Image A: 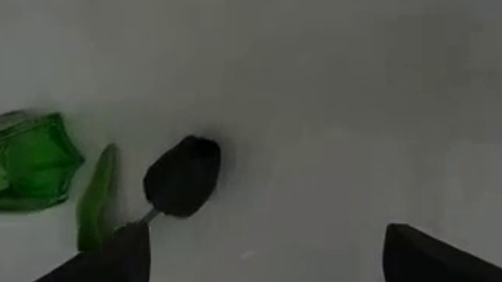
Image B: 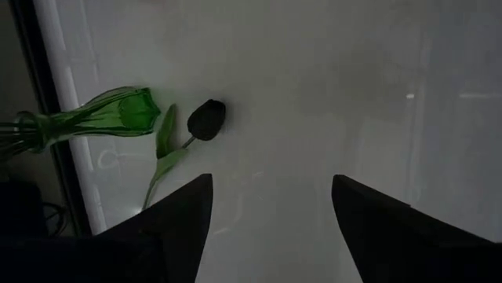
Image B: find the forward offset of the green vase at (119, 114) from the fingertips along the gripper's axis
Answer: 7.0 inches
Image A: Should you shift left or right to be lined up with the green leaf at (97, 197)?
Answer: Left
